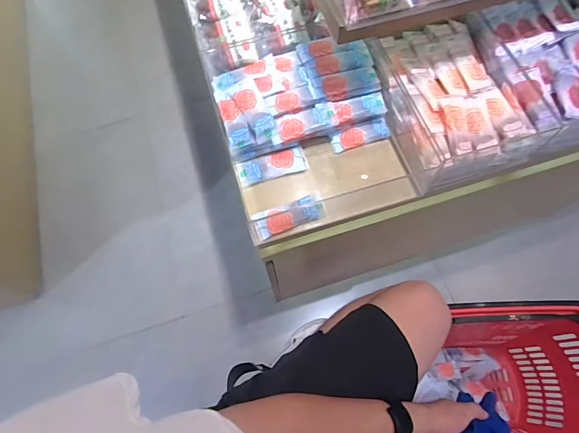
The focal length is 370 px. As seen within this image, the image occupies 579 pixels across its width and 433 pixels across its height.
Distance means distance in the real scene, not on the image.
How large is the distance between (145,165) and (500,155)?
3.675 feet

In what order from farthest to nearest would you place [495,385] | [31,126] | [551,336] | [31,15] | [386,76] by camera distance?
[31,15] > [31,126] > [495,385] > [551,336] > [386,76]

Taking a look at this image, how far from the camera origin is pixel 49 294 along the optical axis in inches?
44.06

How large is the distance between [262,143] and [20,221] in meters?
0.998

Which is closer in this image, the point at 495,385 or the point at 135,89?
the point at 495,385

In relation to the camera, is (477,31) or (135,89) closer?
(477,31)

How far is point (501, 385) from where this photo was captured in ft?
3.438

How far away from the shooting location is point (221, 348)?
108.1 centimetres

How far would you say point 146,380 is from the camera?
1040mm

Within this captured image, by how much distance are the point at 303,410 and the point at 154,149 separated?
3.723 ft

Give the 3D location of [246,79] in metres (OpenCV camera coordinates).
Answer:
(-0.075, -0.242, 0.656)

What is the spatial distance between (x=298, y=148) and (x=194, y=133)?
2.632 ft

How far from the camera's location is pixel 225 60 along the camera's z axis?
68.7 cm

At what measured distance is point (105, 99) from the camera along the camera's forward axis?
1412 millimetres

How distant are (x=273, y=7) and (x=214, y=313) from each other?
820 millimetres

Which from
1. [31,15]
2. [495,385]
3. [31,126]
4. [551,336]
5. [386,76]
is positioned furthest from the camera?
[31,15]

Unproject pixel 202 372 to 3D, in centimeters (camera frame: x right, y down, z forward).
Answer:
(-24.9, 44.7, 106.0)

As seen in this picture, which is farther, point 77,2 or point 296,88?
point 77,2

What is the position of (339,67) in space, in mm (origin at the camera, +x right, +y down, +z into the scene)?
(88, -262, 652)

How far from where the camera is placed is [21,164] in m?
1.214

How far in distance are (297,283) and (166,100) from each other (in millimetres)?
888

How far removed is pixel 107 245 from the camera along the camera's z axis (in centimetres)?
119.1

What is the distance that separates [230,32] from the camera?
687mm
